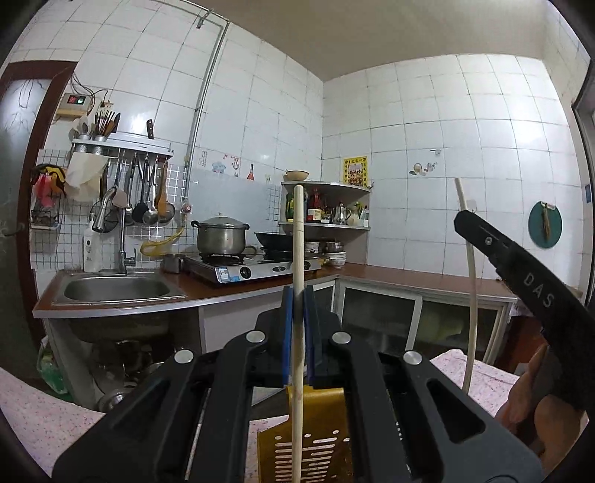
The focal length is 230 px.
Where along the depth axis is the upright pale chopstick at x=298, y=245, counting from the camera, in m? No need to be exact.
Looks like 0.14 metres.
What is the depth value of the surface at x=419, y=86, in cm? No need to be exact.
151 centimetres, roughly.
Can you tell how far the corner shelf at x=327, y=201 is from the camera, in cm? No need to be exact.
Roughly 192 centimetres.
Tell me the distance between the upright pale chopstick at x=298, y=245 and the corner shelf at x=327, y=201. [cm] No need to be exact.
Just about 183 centimetres.
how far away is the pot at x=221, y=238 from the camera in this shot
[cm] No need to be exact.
The camera is 101 centimetres from the pot at x=221, y=238.
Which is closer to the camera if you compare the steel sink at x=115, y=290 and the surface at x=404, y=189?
The steel sink at x=115, y=290, by the look of it.
